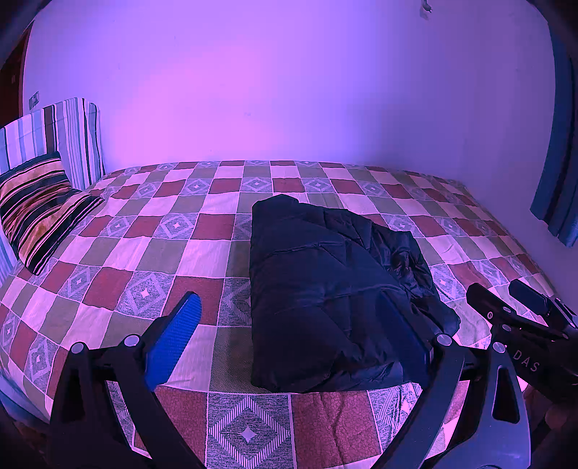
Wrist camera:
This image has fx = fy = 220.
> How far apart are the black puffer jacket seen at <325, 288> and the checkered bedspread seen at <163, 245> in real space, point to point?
approximately 36.6 cm
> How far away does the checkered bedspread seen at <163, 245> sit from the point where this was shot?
approximately 44.0 cm
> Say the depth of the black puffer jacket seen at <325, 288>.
approximately 28.6 cm
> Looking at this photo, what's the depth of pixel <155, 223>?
approximately 50.6 cm
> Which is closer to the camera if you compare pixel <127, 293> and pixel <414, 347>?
pixel <414, 347>
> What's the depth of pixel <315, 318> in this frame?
approximately 24.4 cm
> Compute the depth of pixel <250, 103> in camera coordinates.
approximately 73.4 cm
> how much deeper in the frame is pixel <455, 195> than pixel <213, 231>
approximately 27.2 cm
